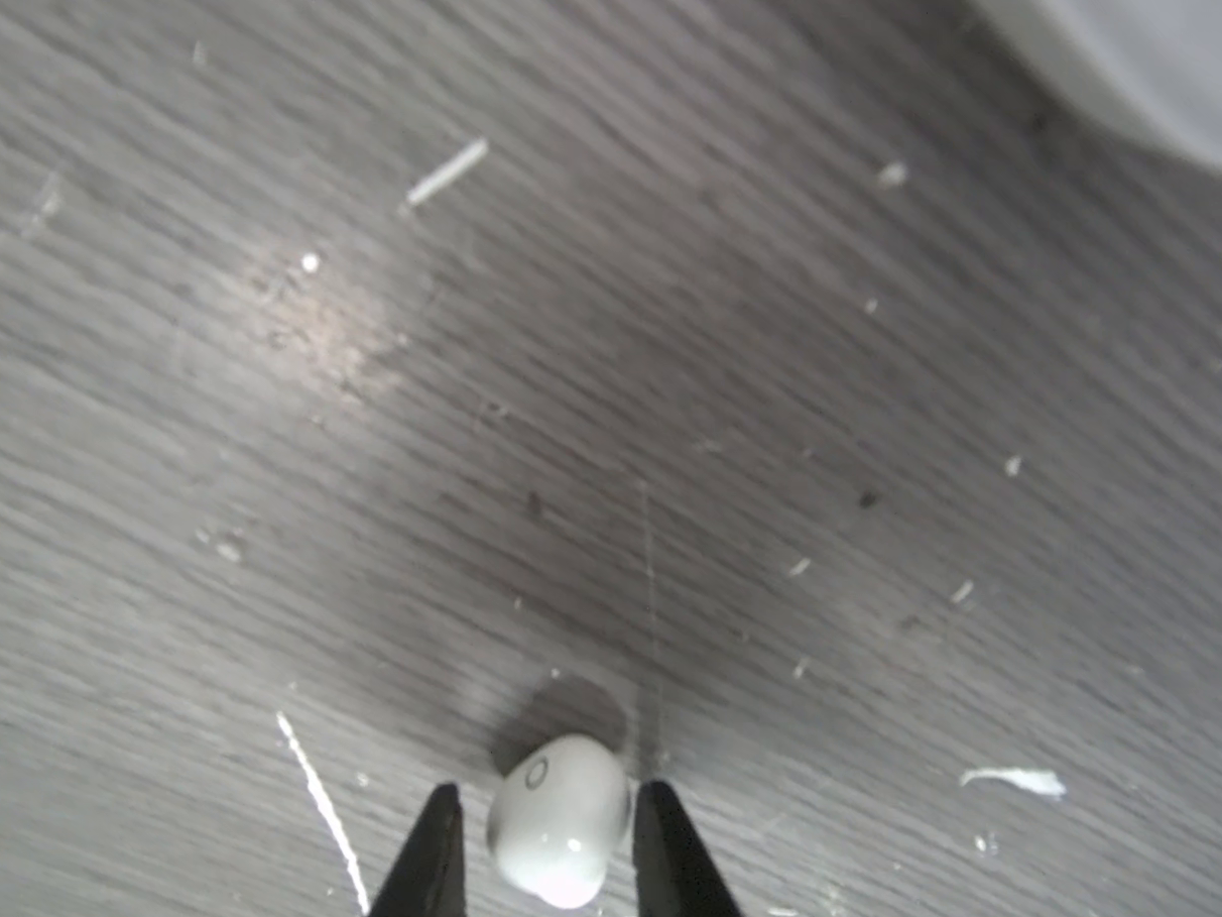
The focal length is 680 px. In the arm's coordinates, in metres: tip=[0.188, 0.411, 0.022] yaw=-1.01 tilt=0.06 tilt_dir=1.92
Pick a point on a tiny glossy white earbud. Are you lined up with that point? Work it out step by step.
Tiny glossy white earbud: at (559, 820)
Where the gripper would land: (546, 819)
Gap right in the image ≈ 0.002 m
Gap up in the image ≈ 0.003 m
Image right, in the arm's axes = (cos(yaw), sin(yaw)) = (cos(-1.01), sin(-1.01)) = (0.532, -0.847)
Image up, in the arm's axes = (-sin(yaw), cos(yaw)) = (0.847, 0.532)
Move = gap right · image right + gap up · image up = 0.002 · (0.532, -0.847) + 0.003 · (0.847, 0.532) = (0.004, 0.000) m
New position = tip + move = (0.188, 0.411) + (0.004, 0.000) = (0.192, 0.411) m
Distance to move = √(0.004² + 0.000²) = 0.004 m
Lined up (within 0.02 m)? 0.004 < 0.02, so yes
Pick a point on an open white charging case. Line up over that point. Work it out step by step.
Open white charging case: at (1181, 18)
Where the gripper would land: (546, 819)
Gap right in the image ≈ 0.042 m
Gap up in the image ≈ 0.090 m
Image right, in the arm's axes = (cos(yaw), sin(yaw)) = (cos(-1.01), sin(-1.01)) = (0.532, -0.847)
Image up, in the arm's axes = (-sin(yaw), cos(yaw)) = (0.847, 0.532)
Move = gap right · image right + gap up · image up = 0.042 · (0.532, -0.847) + 0.090 · (0.847, 0.532) = (0.099, 0.012) m
New position = tip + move = (0.188, 0.411) + (0.099, 0.012) = (0.287, 0.423) m
Distance to move = √(0.099² + 0.012²) = 0.100 m
Lined up already (within 0.02 m)? 0.100 ≥ 0.02, so no
